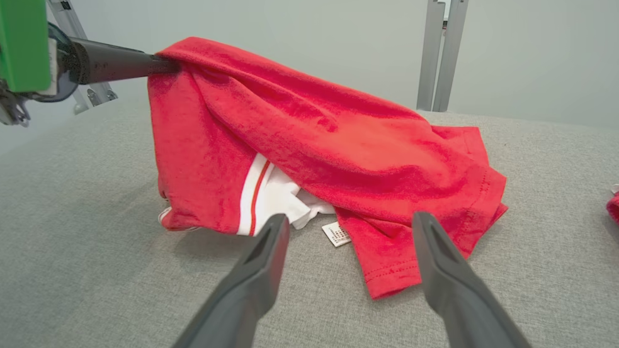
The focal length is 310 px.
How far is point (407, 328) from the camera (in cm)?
20.4
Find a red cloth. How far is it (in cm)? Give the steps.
Location: (388, 165)
Edges: (152, 122), (483, 232)
Size in the image = sqrt((483 - 152)^2 + (232 - 122)^2) = 349 px
Real size ≈ 27.2 cm
Distance = focal length * real size / size in the image = 310 * 27.2 / 349 = 24.2 cm
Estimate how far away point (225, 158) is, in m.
0.266
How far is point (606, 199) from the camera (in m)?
0.285
